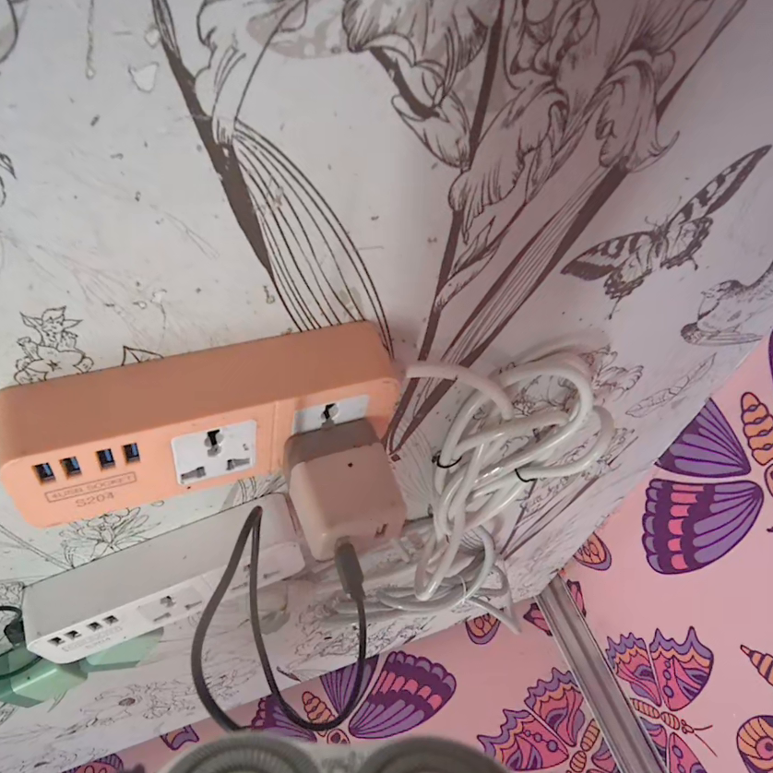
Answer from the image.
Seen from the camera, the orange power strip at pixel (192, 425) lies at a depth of 237 millimeters.
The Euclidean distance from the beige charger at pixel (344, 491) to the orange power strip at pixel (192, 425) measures 65 millimeters.
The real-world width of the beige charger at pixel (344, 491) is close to 44 millimeters.
